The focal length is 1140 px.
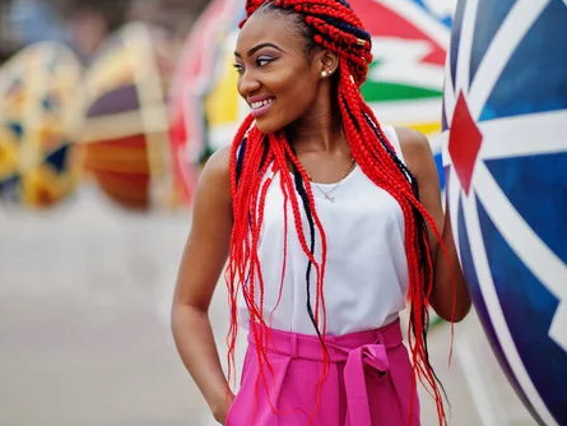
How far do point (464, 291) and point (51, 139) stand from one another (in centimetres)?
1136

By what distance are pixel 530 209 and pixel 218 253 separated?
72 cm

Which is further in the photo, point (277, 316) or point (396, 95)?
point (396, 95)

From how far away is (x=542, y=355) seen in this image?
197 centimetres

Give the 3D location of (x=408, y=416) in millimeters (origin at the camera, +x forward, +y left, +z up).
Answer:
(2249, -246, -401)

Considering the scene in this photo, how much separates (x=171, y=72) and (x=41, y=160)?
235 centimetres

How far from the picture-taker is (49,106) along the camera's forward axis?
44.0 ft

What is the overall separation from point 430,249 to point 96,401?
4386mm

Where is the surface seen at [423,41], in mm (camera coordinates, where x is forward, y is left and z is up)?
(3889, -478, 585)

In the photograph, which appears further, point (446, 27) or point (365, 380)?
point (446, 27)

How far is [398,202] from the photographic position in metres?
2.22

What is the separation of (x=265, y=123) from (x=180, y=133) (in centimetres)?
460

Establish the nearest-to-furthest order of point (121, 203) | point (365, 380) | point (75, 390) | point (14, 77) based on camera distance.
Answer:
point (365, 380)
point (75, 390)
point (121, 203)
point (14, 77)

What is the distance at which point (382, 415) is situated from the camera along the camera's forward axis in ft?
7.27

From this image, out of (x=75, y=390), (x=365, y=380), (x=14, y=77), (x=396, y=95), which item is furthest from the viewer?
(x=14, y=77)

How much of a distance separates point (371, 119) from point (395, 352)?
48 cm

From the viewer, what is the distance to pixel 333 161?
2.29 meters

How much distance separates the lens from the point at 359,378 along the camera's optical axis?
85.3 inches

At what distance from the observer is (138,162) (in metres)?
11.0

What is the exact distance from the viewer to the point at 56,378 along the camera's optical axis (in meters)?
6.94

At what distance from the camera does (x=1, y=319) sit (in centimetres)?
905

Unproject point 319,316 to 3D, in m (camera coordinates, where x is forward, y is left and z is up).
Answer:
(2.22, -0.07, -0.20)

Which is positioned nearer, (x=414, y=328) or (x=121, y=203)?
(x=414, y=328)
